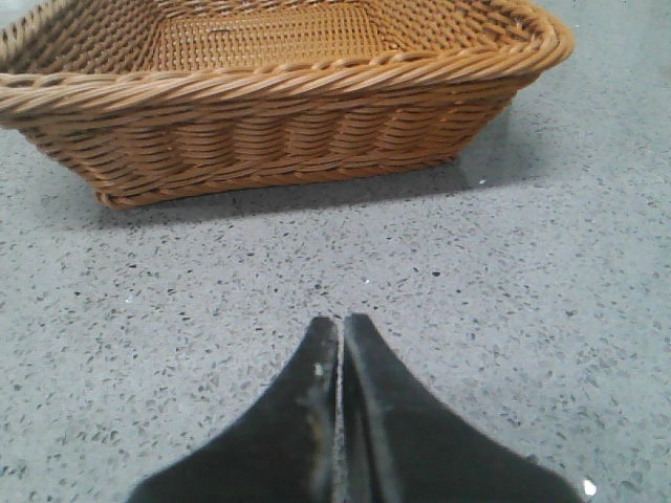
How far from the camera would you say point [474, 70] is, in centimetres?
Roughly 18.6 centimetres.
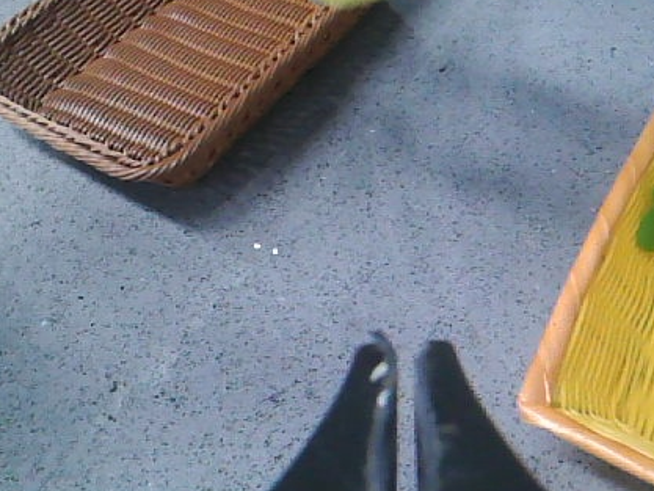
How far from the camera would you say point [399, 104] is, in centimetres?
Roughly 59.4 centimetres.
